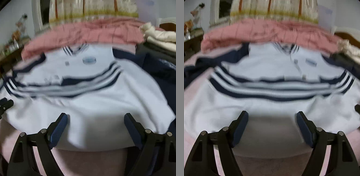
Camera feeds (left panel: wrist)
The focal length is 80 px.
Tell me whether the point at [131, 110] is closer to the camera than the point at [110, 22]. -> Yep.
Roughly how far is the point at [79, 65] from the point at [131, 110] in the actual scene? Give it in m. Reply in plain English. -> Straight-line distance, the point at [79, 65] to the point at [131, 110]: 0.252 metres.
Does the point at [105, 26] or the point at [97, 93] sit farther from the camera? Reply in plain English. -> Of the point at [105, 26] and the point at [97, 93], the camera is farther from the point at [105, 26].
Depth to the point at [160, 83], please. Give it in m. Reply in plain English. -> The distance between the lens and the point at [160, 83] is 0.137 metres.
Camera-to-point at [49, 34] range? Give it in m. Reply in plain English. -> Along the camera's viewing axis, the point at [49, 34] is 0.593 metres out.
Find the depth of the point at [79, 65]. Give it in m. Reply in plain English. -> In this image, the depth of the point at [79, 65] is roughly 0.315 metres.
